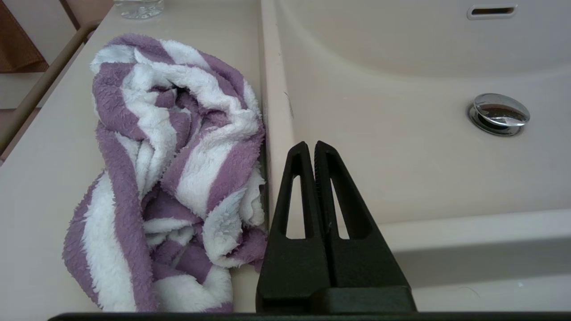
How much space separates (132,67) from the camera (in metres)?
0.238

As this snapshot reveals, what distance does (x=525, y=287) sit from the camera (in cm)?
19.0

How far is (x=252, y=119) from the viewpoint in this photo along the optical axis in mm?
209

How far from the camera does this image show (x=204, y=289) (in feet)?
0.508

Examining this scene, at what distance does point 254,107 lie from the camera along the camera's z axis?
242 millimetres

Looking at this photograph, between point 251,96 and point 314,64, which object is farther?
point 314,64

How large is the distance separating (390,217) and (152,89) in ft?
0.771

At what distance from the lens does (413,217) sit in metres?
0.264

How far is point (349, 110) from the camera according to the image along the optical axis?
35.3 centimetres

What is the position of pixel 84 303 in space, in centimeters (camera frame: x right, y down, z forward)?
(-12.5, 8.6, 17.7)

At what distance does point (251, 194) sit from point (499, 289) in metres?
0.174

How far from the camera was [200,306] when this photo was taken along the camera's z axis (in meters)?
0.145

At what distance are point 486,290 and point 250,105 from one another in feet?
0.705

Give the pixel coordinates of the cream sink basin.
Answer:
[401,133]

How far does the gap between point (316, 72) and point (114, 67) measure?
0.230 metres

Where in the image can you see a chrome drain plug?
(499,113)

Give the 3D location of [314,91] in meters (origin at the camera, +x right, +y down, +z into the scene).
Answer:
(0.035, -0.091, 0.359)

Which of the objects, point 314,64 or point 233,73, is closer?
point 233,73
